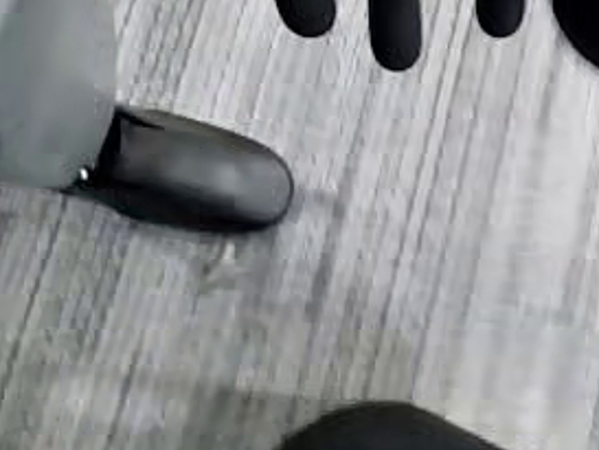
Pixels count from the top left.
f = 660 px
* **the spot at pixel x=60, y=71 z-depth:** 17.6cm
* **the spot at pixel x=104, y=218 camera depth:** 44.9cm
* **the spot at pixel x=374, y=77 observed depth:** 45.5cm
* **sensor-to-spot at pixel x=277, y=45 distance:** 45.3cm
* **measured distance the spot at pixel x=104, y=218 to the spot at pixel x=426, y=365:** 22.4cm
